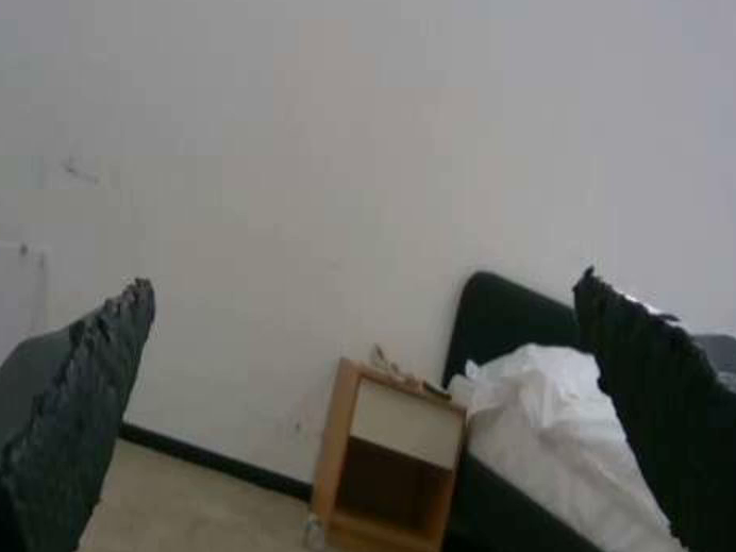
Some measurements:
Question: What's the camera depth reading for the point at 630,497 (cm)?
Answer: Estimated at 107 cm.

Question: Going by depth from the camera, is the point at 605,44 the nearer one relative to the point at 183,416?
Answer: no

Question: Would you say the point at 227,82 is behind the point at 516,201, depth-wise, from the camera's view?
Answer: no

